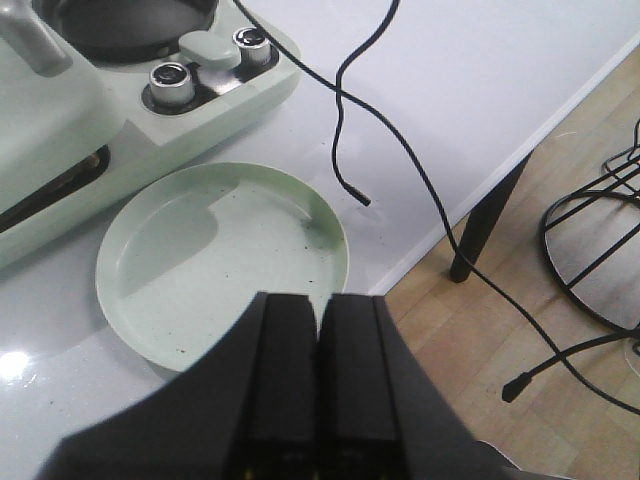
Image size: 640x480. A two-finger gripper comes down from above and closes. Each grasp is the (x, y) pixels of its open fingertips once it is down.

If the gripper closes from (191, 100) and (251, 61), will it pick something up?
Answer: Yes

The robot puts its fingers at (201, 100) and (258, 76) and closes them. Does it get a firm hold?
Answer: Yes

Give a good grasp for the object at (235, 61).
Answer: [[186, 92], [244, 60]]

